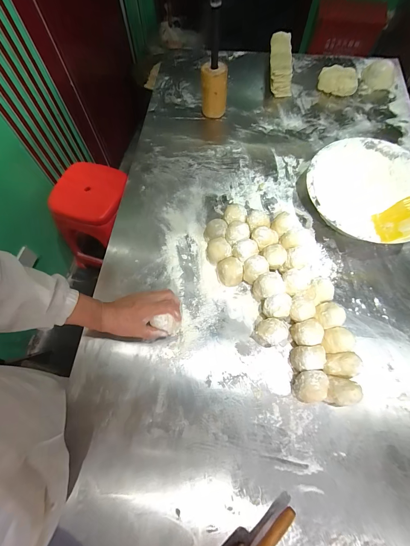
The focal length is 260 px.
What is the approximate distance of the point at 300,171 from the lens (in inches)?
27.56

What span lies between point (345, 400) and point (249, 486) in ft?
0.719

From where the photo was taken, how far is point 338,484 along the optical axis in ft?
1.441

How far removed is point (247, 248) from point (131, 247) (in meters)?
0.270

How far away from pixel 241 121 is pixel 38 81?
843 millimetres

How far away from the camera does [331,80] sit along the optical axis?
2.592 ft

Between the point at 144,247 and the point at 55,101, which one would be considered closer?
the point at 144,247

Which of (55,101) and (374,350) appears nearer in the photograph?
(374,350)

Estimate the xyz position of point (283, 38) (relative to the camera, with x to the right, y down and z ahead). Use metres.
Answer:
(0.251, -0.751, 0.831)

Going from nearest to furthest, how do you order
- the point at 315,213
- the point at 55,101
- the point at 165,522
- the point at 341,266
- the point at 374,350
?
the point at 165,522 < the point at 374,350 < the point at 341,266 < the point at 315,213 < the point at 55,101

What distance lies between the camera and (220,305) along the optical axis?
55.7 cm

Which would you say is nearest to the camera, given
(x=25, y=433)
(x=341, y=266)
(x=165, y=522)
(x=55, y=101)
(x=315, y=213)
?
(x=25, y=433)

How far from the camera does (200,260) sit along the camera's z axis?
0.604m

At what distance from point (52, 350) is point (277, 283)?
1201 millimetres

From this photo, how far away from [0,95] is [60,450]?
110.5 centimetres

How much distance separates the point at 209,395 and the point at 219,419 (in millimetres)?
44

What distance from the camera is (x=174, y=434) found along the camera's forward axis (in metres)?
0.469

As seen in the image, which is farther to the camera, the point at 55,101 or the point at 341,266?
the point at 55,101

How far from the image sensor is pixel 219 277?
57.1cm

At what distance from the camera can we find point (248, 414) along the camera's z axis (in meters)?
0.477

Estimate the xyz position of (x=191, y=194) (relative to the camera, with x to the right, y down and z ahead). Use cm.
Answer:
(-3.4, -20.4, 67.5)

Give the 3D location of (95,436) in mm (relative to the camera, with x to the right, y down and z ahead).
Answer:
(-197, 294, 466)

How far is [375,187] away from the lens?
615mm
